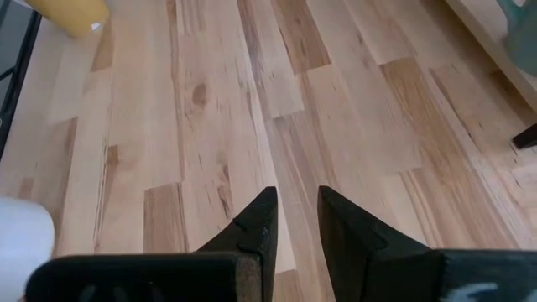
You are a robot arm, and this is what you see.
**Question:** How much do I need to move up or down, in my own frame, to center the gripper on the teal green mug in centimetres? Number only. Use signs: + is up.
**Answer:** +6.4

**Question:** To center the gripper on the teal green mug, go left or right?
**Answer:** right

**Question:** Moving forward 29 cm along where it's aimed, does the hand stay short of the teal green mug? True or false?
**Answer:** False.

